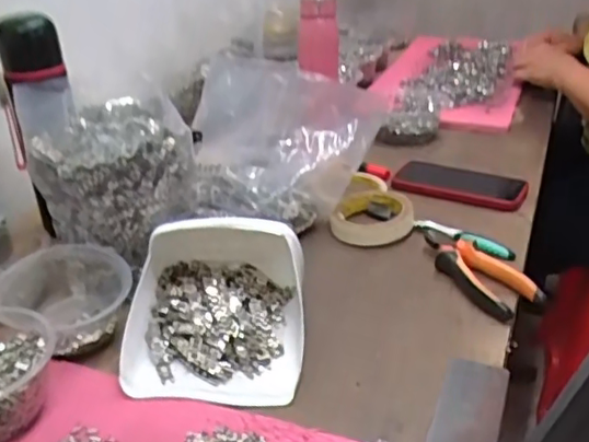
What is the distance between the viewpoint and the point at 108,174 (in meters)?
0.595

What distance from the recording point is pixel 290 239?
0.600 m

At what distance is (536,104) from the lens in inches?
45.58

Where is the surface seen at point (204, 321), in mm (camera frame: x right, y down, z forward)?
(-79, 88, 570)

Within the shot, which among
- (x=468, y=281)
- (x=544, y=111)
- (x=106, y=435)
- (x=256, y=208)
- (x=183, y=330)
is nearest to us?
(x=106, y=435)

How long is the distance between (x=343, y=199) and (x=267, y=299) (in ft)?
0.804

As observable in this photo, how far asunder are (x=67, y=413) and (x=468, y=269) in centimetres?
39.3

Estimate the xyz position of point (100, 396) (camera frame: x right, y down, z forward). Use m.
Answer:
(-0.157, 0.142, 0.525)

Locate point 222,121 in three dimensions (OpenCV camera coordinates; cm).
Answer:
(-8.7, -12.0, 78.8)

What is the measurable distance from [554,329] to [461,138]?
67.5 cm

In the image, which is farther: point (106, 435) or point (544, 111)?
point (544, 111)

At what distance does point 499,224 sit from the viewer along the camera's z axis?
0.761 metres

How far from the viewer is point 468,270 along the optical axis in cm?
64.8

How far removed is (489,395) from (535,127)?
687 millimetres

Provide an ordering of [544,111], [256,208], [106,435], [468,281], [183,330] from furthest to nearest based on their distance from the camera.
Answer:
[544,111] → [256,208] → [468,281] → [183,330] → [106,435]

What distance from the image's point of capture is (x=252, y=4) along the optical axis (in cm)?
104.1

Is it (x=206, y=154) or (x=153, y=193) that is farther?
(x=206, y=154)

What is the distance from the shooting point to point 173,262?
25.70 inches

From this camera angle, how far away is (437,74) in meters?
1.250

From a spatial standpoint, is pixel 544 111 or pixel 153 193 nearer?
pixel 153 193

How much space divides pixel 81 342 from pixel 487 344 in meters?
0.359

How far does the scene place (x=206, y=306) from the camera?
22.95 inches

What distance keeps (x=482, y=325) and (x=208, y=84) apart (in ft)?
1.364
